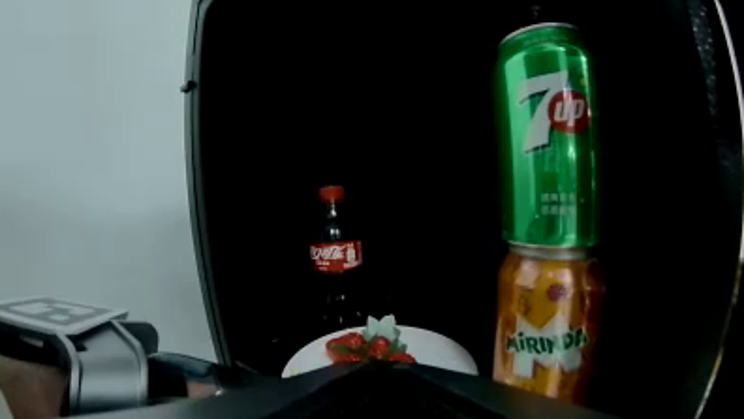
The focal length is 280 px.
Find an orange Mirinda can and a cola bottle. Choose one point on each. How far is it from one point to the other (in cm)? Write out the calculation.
Orange Mirinda can: pixel (549, 292), depth ≈ 11.9 cm
Cola bottle: pixel (337, 254), depth ≈ 29.1 cm
Offset across the image ≈ 12.7 cm
Depth offset = 29.1 − 11.9 = 17.2 cm
Distance = √(offset across the image² + depth offset²) = √(12.7² + 17.2²) = 21.4 cm
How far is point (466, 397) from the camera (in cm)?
7.5
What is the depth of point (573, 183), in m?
0.110
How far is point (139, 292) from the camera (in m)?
0.421
